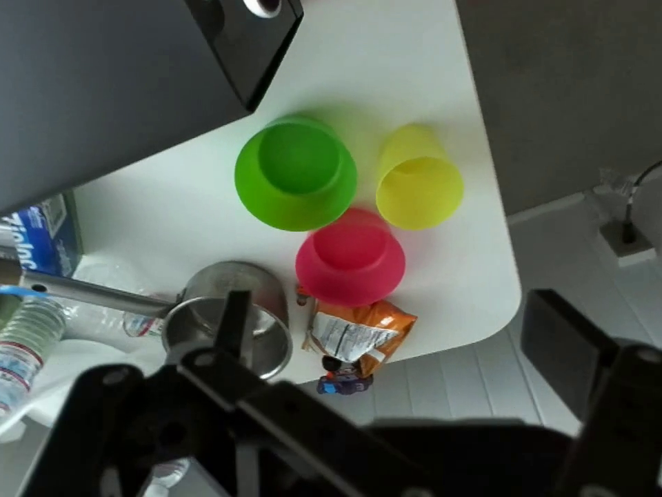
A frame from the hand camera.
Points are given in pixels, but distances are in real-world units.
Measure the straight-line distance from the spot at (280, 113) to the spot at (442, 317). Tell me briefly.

Roughly 33.9 centimetres in a straight line.

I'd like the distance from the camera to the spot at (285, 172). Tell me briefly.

The camera is 53.2 centimetres from the spot at (285, 172).

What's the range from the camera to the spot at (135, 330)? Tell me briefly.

It's about 62.0 centimetres away.

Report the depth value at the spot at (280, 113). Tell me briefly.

Roughly 49.3 centimetres from the viewpoint.

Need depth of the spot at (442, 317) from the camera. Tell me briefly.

Close to 66.3 centimetres.

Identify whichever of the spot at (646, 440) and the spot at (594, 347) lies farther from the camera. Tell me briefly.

the spot at (594, 347)

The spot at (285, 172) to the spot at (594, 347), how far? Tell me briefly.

Roughly 43.0 centimetres in a straight line.

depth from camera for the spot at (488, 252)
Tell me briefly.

Roughly 59.7 centimetres from the viewpoint.

